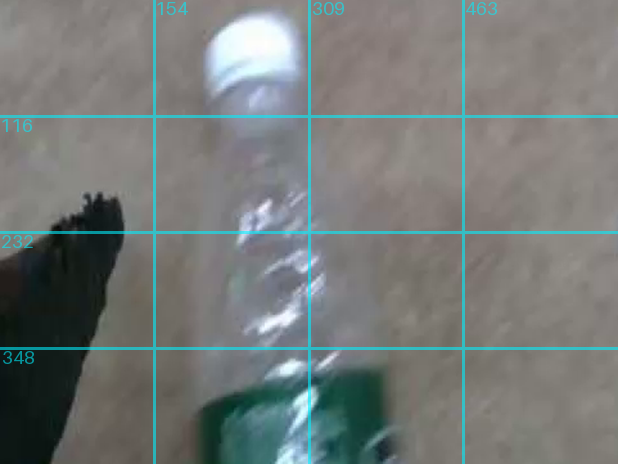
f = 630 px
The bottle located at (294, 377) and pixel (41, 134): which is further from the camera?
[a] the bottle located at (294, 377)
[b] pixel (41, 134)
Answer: [b] pixel (41, 134)
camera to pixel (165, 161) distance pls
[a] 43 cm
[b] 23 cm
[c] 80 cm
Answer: [b] 23 cm
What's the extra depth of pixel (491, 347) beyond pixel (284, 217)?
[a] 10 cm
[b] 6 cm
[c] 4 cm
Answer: [b] 6 cm
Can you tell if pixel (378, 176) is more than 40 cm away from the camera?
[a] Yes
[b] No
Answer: [b] No
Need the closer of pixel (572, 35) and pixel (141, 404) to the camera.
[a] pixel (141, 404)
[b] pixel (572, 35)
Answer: [a] pixel (141, 404)
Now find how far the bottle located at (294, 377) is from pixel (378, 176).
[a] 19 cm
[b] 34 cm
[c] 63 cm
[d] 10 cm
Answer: [d] 10 cm
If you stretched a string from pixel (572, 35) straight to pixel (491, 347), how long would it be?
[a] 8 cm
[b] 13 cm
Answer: [b] 13 cm
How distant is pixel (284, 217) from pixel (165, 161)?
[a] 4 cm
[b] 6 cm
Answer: [b] 6 cm
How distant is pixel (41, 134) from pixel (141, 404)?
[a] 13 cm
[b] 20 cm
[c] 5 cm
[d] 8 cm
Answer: [d] 8 cm
